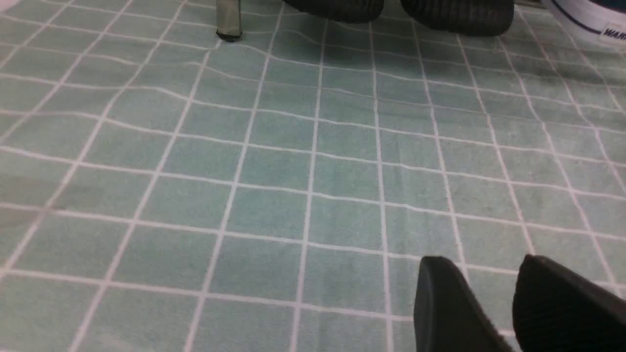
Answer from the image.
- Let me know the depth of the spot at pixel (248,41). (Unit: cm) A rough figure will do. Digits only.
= 35
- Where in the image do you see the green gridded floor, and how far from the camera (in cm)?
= (273,166), 27 cm
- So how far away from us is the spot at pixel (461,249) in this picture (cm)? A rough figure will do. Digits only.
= 28
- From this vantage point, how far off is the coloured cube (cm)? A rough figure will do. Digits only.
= Not found.
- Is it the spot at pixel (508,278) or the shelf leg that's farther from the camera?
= shelf leg
